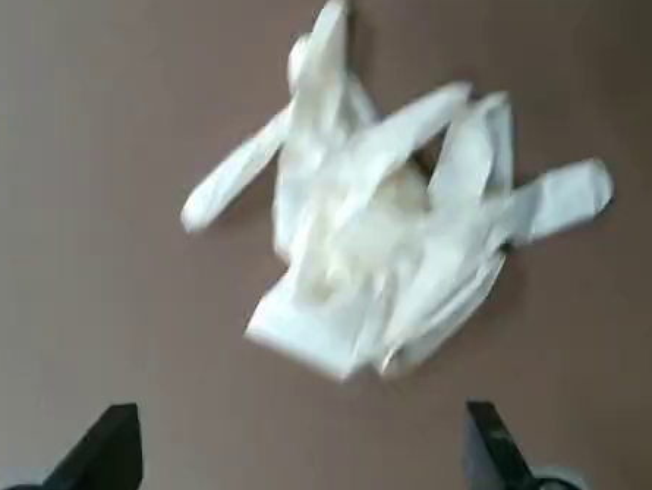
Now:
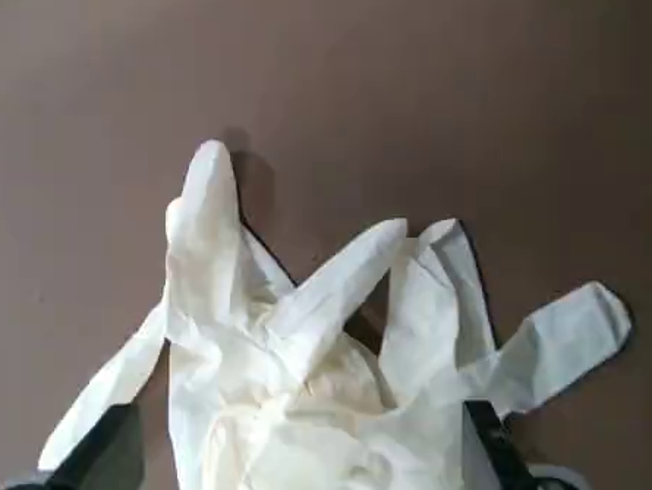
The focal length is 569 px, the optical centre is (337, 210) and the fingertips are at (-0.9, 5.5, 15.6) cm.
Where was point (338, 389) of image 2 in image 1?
[398, 197]
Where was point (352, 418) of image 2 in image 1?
[404, 217]
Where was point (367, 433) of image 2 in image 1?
[412, 228]
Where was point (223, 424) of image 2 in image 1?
[317, 202]
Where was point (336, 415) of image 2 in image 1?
[394, 213]
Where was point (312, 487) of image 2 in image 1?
[371, 254]
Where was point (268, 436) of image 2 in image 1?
[347, 217]
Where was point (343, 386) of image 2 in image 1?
[401, 196]
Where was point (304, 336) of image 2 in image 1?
[381, 156]
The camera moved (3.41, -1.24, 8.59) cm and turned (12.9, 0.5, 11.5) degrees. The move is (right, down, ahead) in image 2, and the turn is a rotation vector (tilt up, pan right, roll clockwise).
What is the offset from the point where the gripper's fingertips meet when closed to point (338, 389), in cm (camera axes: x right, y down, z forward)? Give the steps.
In image 1: (398, 197)
Lens distortion: small
Corrected for the turn = (398, 197) rotated by (-12.9, -0.5, -11.5) degrees = (403, 314)
Shift in y = 314 - 389 = -75 px
Pixels from centre = 314 - 210 = 104 px
Depth = (focal length * move down - pixels from centre * move ahead) / shift = (569 * (-1.24) - 104 * 8.59) / (-75) = (-705.56 - 893.36) / (-75) = -1598.92 / (-75) = 21.3 cm
Right of the camera = (x - centre x) * depth / focal length = (338 - 337) * 21.3 / 569 = 0.0 cm
Down from the camera = (y - centre y) * depth / focal length = (389 - 210) * 21.3 / 569 = 6.7 cm
Offset = (right, down, depth) - fingertips = (0.0, 6.7, 21.3) - (-0.9, 5.5, 15.6) = (0.9, 1.2, 5.7) cm
Between the fingers? no
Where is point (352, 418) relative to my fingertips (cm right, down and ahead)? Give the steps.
In image 1: (404, 217)
Lens distortion: small
Corrected for the turn = (404, 217) rotated by (-12.9, -0.5, -11.5) degrees = (414, 333)
Shift in y = 333 - 418 = -85 px
Pixels from centre = 333 - 210 = 123 px
Depth = (focal length * move down - pixels from centre * move ahead) / shift = (569 * (-1.24) - 123 * 8.59) / (-85) = (-705.56 - 1056.57) / (-85) = -1762.13 / (-85) = 20.7 cm
Right of the camera = (x - centre x) * depth / focal length = (352 - 337) * 20.7 / 569 = 0.5 cm
Down from the camera = (y - centre y) * depth / focal length = (418 - 210) * 20.7 / 569 = 7.6 cm
Offset = (right, down, depth) - fingertips = (0.5, 7.6, 20.7) - (-0.9, 5.5, 15.6) = (1.4, 2.1, 5.1) cm
Between the fingers? no
